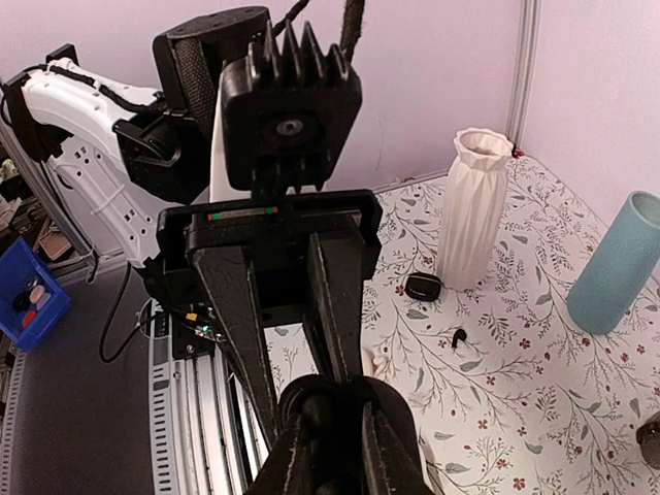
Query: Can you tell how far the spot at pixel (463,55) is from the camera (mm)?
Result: 602
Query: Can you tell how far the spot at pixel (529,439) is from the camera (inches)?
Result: 13.6
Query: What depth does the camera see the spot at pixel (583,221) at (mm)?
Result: 575
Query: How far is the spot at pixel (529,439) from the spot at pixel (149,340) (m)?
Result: 0.584
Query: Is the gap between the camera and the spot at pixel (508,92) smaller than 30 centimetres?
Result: no
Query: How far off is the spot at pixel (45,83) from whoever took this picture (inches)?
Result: 9.4
